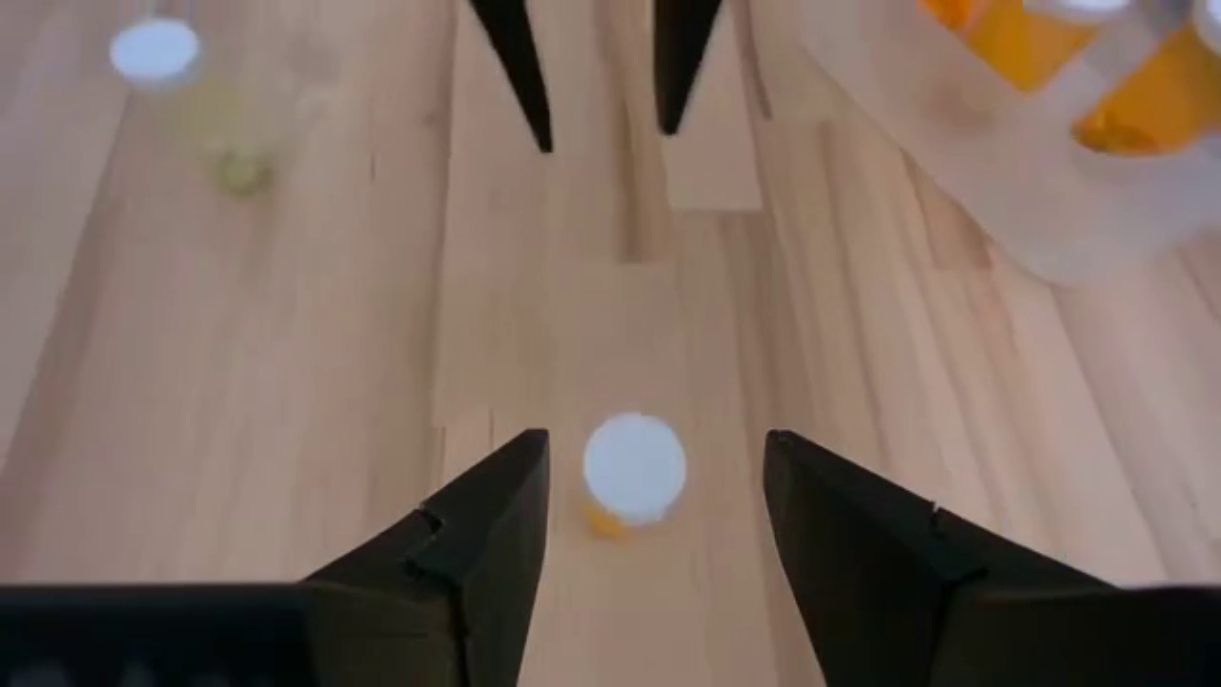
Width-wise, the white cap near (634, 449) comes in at 2.6 cm.
